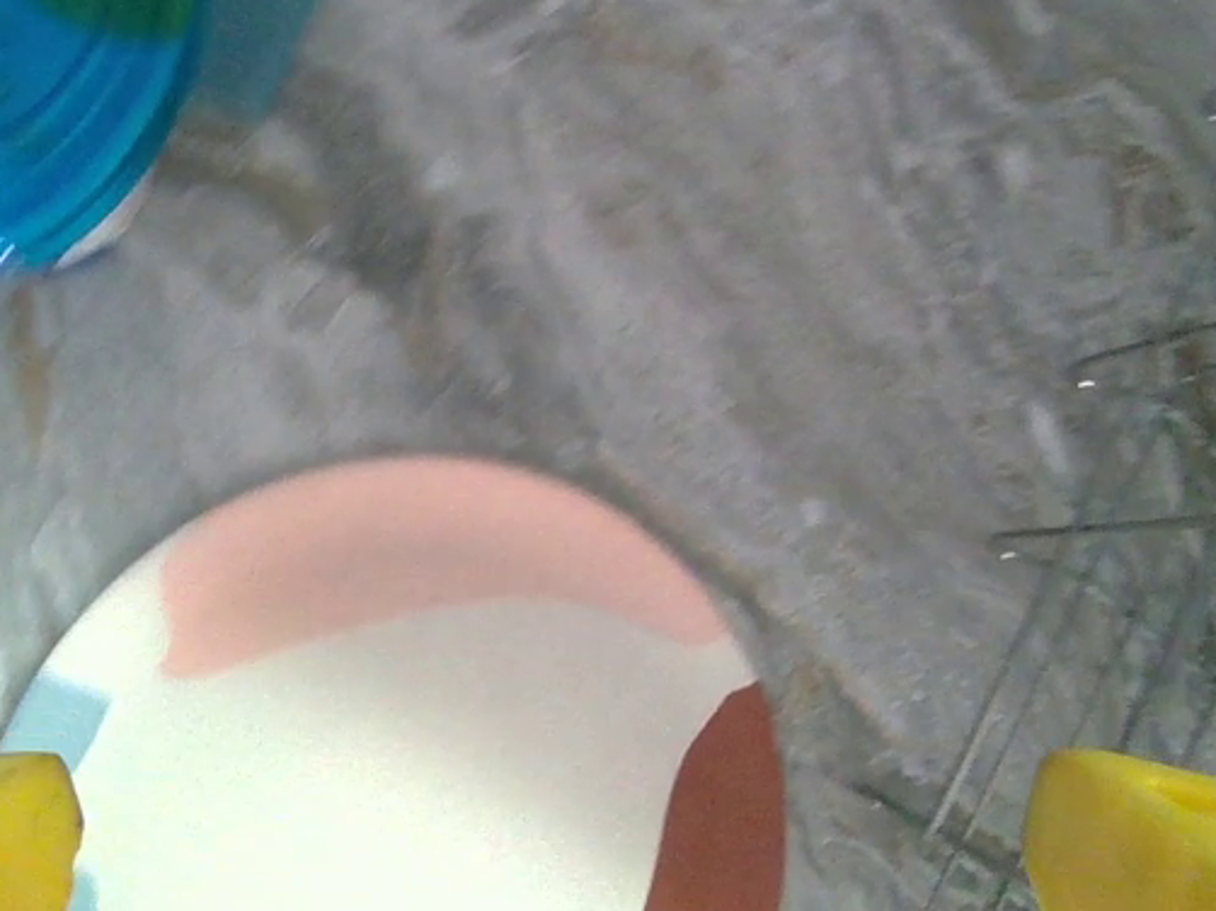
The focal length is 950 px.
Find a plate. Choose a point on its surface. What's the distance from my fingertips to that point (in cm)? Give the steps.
Where the fingertips would meet: at (550, 805), depth ≈ 9.3 cm
Plate: at (415, 737), depth ≈ 30.0 cm
Forward = object depth - fingertip depth = 30.0 - 9.3 = 20.7 cm
Right of the fingertips ≈ -4.0 cm
Down from the fingertips ≈ 5.7 cm
Total distance = sqrt(forward^2 + right^2 + down^2) = sqrt(20.7^2 + (-4.0)^2 + 5.7^2) = 21.8 cm
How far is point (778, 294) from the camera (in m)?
0.350
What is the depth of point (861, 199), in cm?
36.3
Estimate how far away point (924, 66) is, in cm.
37.5
